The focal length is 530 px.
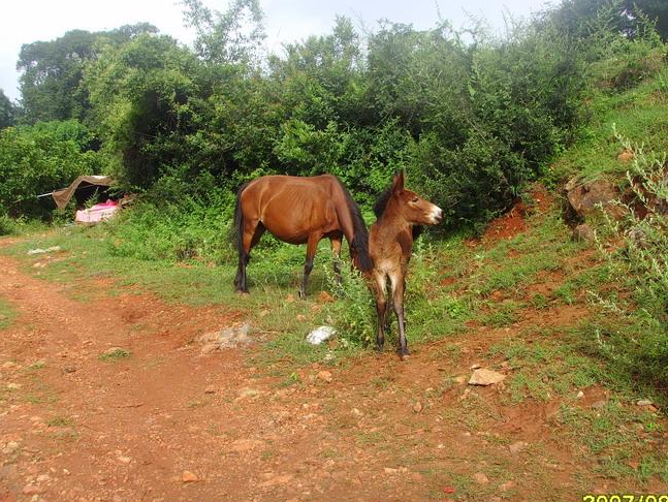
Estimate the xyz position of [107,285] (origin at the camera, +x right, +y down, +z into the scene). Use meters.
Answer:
(-4.07, 0.62, 9.68)

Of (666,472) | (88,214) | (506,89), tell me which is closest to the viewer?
(666,472)

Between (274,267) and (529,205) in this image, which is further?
(274,267)

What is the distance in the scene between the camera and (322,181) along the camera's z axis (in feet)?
26.8

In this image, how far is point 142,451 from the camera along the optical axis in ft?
12.7

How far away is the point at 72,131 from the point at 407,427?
146 feet

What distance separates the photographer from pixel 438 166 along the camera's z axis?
31.0 feet

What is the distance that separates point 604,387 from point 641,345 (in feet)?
1.40

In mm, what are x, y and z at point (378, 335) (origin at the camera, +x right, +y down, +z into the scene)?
(473, 891, 5591)

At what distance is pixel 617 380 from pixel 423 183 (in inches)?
244

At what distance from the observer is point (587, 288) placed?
5383mm

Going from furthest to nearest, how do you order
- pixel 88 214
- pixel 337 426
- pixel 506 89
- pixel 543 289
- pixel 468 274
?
1. pixel 88 214
2. pixel 506 89
3. pixel 468 274
4. pixel 543 289
5. pixel 337 426

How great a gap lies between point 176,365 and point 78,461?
2248 millimetres

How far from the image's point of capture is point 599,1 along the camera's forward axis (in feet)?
63.0

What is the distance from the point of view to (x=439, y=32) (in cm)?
1184

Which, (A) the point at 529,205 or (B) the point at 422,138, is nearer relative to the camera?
(A) the point at 529,205

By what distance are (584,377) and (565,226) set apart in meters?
3.84

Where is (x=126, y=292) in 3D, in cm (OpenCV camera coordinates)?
(-348, 70, 902)

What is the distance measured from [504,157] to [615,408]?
5638mm

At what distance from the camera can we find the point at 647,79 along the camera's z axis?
9567 mm

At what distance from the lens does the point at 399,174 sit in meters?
5.77

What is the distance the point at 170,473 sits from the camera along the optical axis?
3.58 m

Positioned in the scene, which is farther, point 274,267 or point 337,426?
point 274,267
